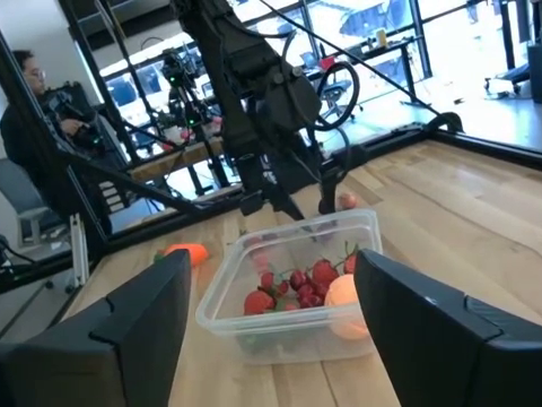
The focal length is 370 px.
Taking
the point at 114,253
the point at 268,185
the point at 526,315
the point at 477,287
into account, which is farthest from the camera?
the point at 114,253

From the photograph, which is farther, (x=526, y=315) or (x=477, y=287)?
(x=477, y=287)

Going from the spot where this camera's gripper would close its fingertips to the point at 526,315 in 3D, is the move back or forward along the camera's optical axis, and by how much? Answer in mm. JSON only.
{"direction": "forward", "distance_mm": 198}

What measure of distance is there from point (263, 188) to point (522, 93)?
4.146 meters

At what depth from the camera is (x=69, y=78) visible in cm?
342.1

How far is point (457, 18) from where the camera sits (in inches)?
153.43

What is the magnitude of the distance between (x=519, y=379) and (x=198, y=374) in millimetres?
351

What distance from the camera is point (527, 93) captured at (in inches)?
143.24

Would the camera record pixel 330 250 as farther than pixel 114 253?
No

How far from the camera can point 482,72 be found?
3.992 m

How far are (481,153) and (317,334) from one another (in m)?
0.501

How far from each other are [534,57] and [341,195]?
3748mm

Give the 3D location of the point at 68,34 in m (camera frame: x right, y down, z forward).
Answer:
(-1.911, -1.591, 3.329)

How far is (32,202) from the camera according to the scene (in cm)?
287.3

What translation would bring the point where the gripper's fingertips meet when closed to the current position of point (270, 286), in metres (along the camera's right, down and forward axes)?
(-0.005, 0.071, 0.291)

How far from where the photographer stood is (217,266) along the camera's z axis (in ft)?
1.840

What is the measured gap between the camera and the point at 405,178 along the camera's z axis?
2.119ft

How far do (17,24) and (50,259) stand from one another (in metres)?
3.583

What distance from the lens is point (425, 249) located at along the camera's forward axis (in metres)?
0.437

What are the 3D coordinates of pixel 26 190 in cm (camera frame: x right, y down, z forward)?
(-198.4, -10.5, 284.6)

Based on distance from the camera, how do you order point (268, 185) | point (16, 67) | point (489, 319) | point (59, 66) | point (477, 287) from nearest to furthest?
point (489, 319)
point (477, 287)
point (268, 185)
point (16, 67)
point (59, 66)

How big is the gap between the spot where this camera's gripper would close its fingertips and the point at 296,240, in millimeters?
327

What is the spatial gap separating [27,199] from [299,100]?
3167 mm

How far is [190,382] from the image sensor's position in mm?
350

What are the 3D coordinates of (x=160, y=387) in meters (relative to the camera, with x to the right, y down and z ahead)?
(-0.024, 0.039, 0.077)

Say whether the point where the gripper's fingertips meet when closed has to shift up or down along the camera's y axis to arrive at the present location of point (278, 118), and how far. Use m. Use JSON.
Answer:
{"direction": "up", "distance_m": 0.116}

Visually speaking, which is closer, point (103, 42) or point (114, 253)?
point (114, 253)
